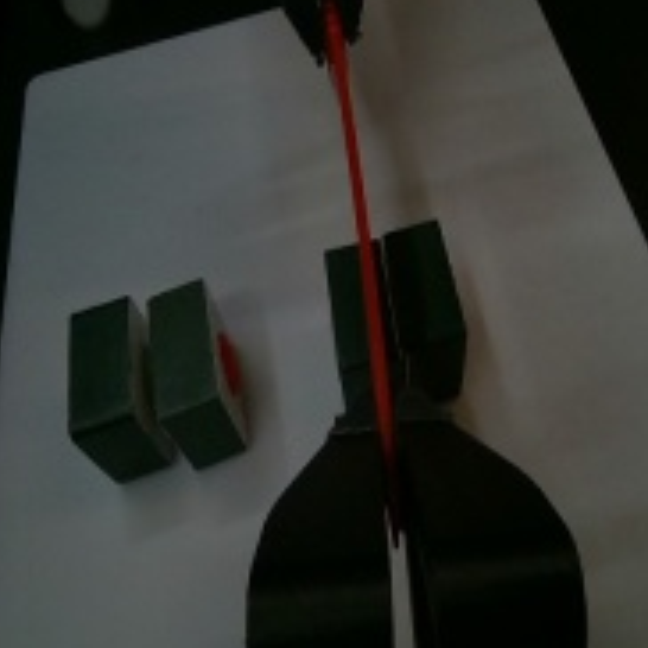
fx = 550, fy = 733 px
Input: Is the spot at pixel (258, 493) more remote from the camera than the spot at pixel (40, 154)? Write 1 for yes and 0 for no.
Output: 0
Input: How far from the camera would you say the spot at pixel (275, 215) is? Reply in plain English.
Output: From the lens, the spot at pixel (275, 215) is about 9.8 in away.
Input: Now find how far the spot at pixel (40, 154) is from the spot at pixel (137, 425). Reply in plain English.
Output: The 3D distance between the spot at pixel (137, 425) and the spot at pixel (40, 154) comes to 6.4 in.
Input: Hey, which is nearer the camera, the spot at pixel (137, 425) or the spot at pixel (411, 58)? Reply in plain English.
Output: Comparing the spot at pixel (137, 425) and the spot at pixel (411, 58), the smaller distance from the camera belongs to the spot at pixel (137, 425).
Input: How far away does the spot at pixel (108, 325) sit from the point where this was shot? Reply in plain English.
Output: The distance between the lens and the spot at pixel (108, 325) is 7.8 in.
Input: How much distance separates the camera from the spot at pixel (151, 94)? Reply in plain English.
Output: The z-distance from the camera to the spot at pixel (151, 94) is 11.8 in.
